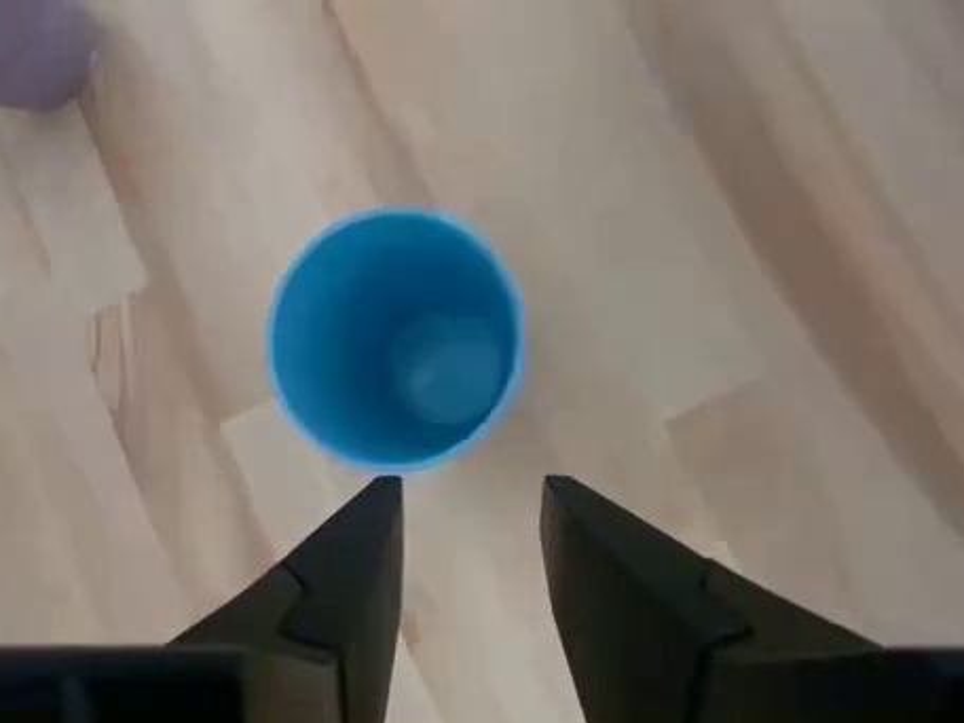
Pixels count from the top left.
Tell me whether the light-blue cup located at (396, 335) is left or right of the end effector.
Left.

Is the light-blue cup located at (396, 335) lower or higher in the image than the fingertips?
Higher.

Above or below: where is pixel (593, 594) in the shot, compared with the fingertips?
Below.

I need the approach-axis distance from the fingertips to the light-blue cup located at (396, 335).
20.0 centimeters.

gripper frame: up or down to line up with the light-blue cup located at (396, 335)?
Down.

